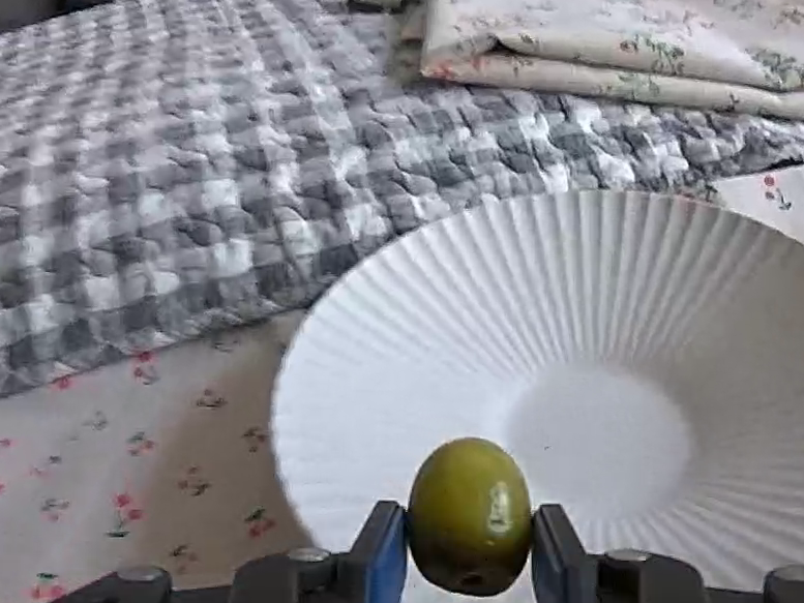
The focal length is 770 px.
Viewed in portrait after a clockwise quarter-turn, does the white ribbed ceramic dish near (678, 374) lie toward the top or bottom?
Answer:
bottom
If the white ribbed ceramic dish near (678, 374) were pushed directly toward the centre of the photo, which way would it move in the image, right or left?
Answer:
left
